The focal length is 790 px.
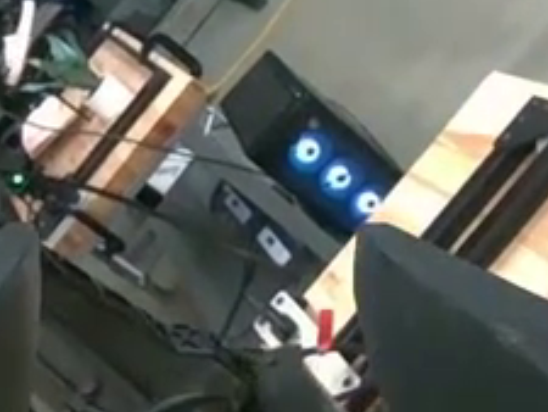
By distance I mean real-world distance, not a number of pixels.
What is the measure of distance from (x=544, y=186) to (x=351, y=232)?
1445 millimetres

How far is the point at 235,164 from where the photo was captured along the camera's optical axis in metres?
2.03

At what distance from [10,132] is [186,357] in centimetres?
148.9

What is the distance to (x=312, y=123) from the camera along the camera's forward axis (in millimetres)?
2069

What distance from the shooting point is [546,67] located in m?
2.20

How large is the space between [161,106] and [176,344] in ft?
3.36

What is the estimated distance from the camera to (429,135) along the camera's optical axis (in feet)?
7.79

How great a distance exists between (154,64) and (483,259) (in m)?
1.23

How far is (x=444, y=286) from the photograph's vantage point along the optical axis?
3.58 inches

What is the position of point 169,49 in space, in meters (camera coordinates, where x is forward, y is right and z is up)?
(1.827, -0.248, 0.366)

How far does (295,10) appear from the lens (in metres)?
3.74

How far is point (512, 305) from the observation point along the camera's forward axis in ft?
0.28

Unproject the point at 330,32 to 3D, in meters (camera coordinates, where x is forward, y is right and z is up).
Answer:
(3.317, 0.223, 0.721)

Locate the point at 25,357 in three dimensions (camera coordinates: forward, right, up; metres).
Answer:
(0.091, -0.029, -0.018)

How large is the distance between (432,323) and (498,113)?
0.76m

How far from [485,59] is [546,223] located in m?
1.81

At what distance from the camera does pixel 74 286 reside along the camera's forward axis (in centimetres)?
63.6

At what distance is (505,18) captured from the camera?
2467mm
